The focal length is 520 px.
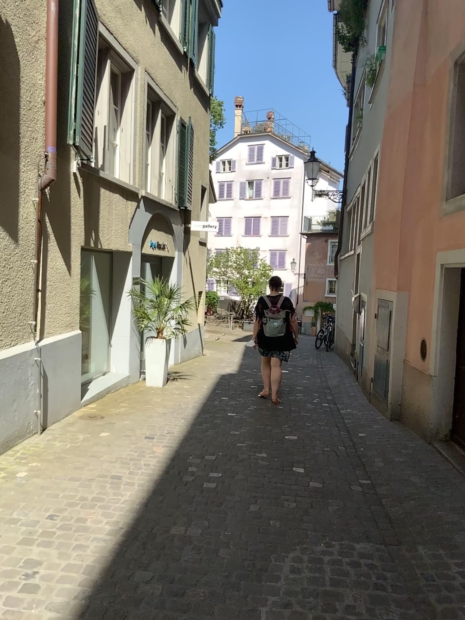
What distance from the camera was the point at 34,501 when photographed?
127 inches

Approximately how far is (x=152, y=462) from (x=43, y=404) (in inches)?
52.7

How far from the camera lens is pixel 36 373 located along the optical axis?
4590mm

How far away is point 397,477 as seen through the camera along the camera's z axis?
4.07 m

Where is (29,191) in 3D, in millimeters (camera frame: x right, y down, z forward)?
(-1757, -1004, 4445)

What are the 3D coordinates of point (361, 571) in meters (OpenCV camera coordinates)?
(0.64, 1.33, 2.62)

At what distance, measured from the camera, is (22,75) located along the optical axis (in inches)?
166

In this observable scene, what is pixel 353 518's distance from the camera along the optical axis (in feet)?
10.8

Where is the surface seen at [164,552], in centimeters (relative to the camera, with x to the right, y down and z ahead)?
(-36, 127, 270)

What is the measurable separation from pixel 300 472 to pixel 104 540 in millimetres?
1797

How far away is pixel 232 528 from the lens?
305 cm

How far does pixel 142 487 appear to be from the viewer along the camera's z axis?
11.9 feet

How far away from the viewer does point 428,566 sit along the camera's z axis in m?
2.69

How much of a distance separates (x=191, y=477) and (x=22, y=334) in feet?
6.23

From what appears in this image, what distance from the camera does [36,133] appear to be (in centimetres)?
456
